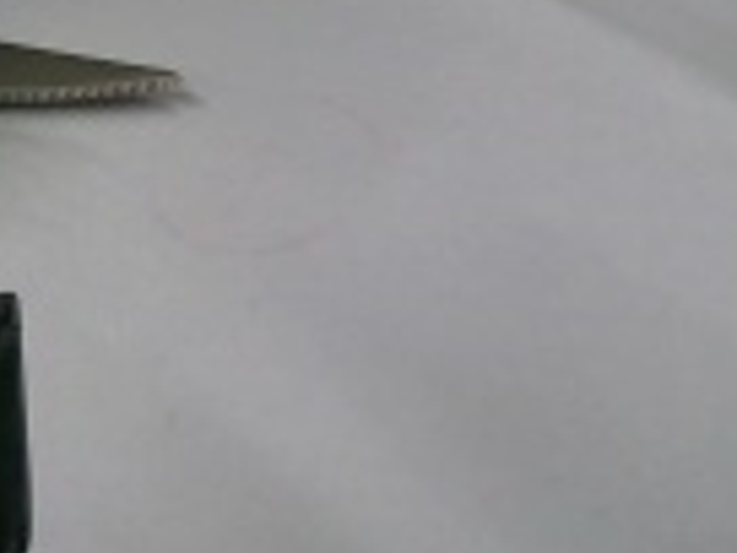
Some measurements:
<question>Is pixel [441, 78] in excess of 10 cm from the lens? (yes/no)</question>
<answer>Yes.</answer>
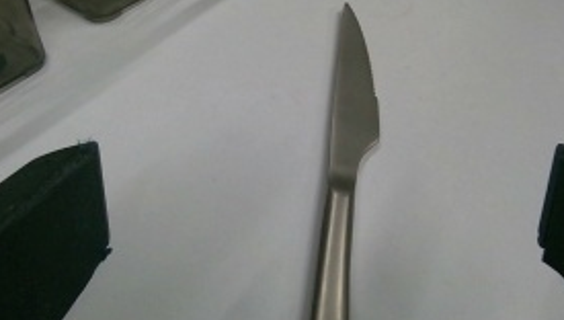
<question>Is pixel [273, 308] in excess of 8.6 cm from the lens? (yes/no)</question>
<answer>Yes.</answer>
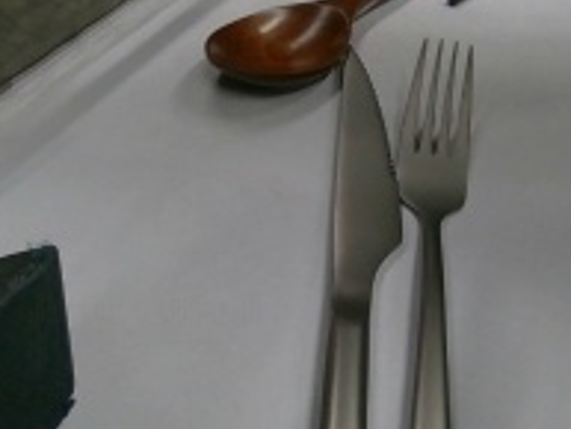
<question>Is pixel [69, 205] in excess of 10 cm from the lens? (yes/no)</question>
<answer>Yes.</answer>
